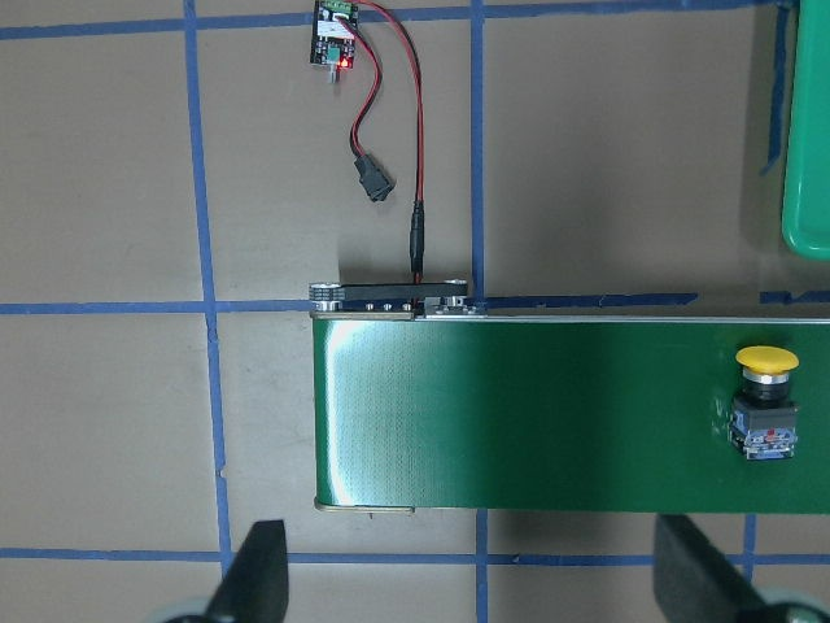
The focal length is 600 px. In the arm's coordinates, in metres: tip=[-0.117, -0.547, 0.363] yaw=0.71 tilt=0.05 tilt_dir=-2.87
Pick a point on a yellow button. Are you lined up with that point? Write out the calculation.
Yellow button: at (765, 360)
Going straight down, the gripper lands at: (454, 352)
Gap right in the picture ≈ 0.224 m
Gap up in the picture ≈ -0.006 m
Picture right, in the arm's axes = (cos(yaw), sin(yaw)) = (cos(0.71), sin(0.71)) = (0.758, 0.652)
Picture up, in the arm's axes = (-sin(yaw), cos(yaw)) = (-0.652, 0.758)
Move = gap right · picture right + gap up · picture up = 0.224 · (0.758, 0.652) + (-0.006) · (-0.652, 0.758) = (0.174, 0.142) m
New position = tip + move = (-0.117, -0.547) + (0.174, 0.142) = (0.057, -0.405) m
Length of the move = √(0.174² + 0.142²) = 0.225 m
Lined up (within 0.02 m)? 0.225 ≥ 0.02, so no
